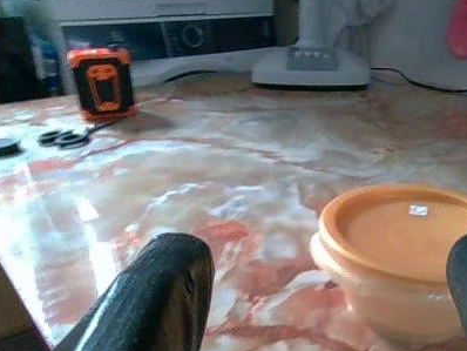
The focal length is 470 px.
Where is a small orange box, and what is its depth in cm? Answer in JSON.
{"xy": [103, 80], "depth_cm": 66.8}
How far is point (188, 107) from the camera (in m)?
0.761
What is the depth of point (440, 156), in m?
0.573
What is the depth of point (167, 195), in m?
0.462
